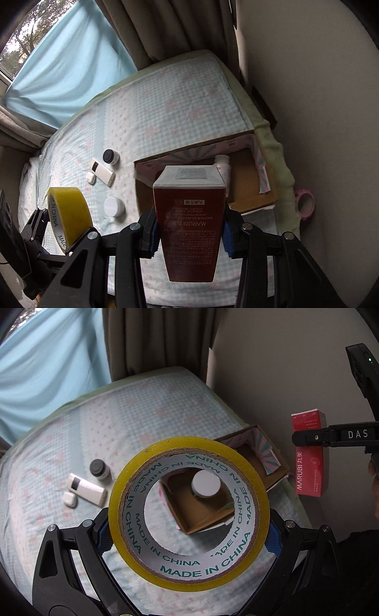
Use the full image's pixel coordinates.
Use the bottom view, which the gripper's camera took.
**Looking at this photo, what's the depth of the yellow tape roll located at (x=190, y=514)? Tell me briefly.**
The camera is 34 cm from the yellow tape roll located at (x=190, y=514).

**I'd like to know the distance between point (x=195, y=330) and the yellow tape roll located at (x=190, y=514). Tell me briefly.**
My estimate is 80 cm.

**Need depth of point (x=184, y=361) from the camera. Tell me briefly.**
Around 71 cm.

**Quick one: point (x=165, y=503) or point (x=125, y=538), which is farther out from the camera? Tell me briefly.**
Point (x=165, y=503) is further.

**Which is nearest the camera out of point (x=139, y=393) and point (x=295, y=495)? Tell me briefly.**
Should be point (x=295, y=495).

